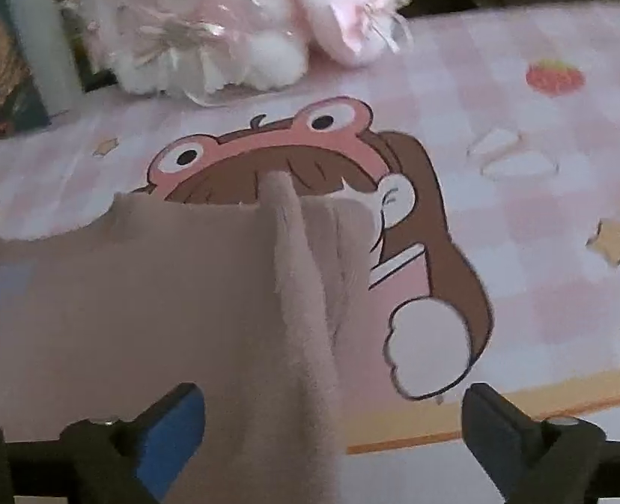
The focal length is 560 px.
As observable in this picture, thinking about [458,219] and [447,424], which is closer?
[447,424]

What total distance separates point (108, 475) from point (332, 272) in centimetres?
16.7

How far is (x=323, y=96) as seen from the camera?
0.342 m

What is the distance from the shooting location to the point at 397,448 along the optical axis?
179 mm

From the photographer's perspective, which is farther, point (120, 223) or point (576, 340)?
point (120, 223)

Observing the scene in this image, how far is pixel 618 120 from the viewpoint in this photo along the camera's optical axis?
0.263 meters

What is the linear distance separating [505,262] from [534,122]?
0.331 feet

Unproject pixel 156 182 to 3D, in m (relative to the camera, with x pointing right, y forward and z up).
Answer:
(-0.091, 0.322, 0.041)

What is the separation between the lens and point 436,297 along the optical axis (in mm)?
218

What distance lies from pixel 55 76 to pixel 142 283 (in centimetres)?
26.2

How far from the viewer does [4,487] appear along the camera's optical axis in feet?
0.219

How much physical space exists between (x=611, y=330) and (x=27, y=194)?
1.191 feet

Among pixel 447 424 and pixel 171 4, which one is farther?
pixel 171 4

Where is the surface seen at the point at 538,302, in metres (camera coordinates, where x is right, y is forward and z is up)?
(0.088, 0.204, -0.020)

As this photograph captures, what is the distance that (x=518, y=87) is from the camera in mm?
302

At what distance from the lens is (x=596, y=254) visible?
0.211 m

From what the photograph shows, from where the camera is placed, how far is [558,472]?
0.235 ft
